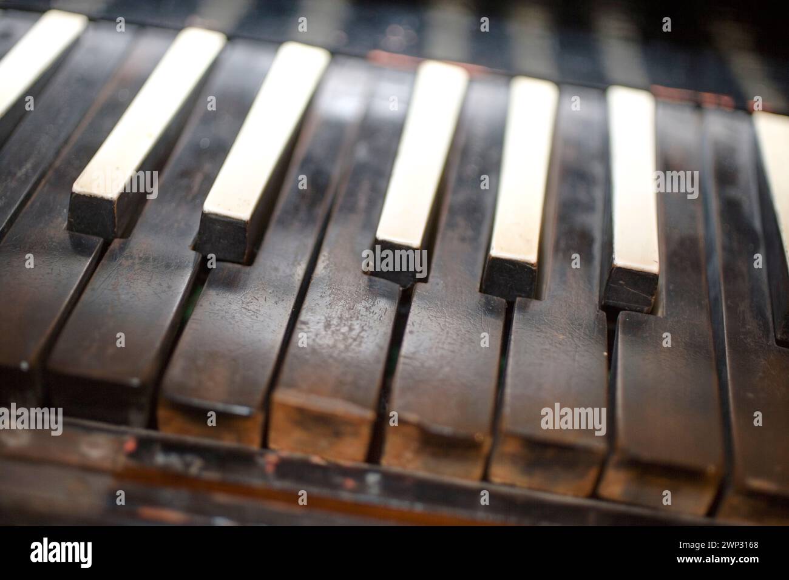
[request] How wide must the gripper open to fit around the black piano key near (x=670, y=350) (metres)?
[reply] Around 0.026 m
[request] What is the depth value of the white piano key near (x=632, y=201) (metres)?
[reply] Around 0.359 m
